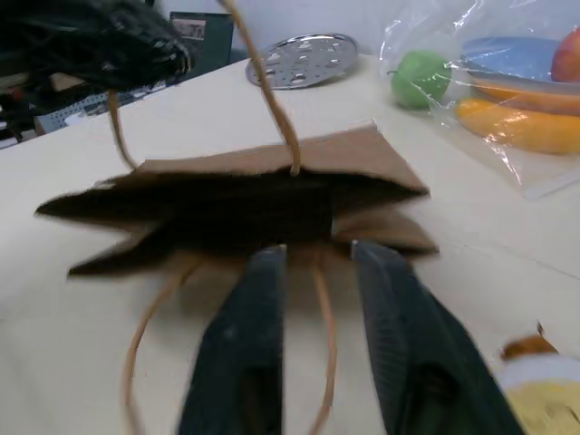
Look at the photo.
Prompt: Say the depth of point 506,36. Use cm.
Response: 46.1cm

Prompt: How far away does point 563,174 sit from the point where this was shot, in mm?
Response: 338mm

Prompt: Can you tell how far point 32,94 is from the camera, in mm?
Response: 139mm

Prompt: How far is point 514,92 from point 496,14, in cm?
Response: 16.3cm

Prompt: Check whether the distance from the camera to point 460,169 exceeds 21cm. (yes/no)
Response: yes

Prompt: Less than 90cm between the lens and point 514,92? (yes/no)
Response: yes

